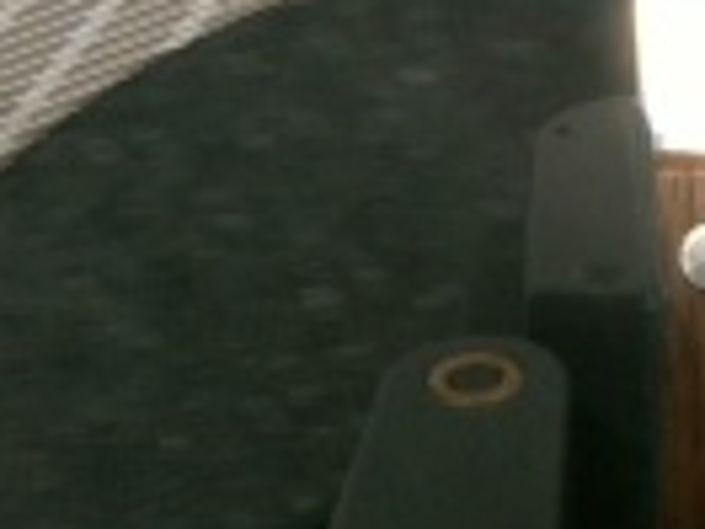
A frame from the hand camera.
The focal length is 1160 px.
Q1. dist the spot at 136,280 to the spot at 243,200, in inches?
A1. 0.6 inches

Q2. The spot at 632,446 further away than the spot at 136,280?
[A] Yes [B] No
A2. B

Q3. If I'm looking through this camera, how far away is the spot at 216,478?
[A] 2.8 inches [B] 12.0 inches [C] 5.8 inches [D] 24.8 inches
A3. C

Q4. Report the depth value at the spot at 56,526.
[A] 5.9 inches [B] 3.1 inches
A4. A

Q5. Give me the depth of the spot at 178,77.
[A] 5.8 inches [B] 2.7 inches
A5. A

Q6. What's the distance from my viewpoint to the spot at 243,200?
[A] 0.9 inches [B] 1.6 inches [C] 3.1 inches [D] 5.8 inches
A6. D

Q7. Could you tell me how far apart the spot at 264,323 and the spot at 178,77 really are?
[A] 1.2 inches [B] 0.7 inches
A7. A

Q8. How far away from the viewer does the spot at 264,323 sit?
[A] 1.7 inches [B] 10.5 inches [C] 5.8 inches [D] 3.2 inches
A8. C

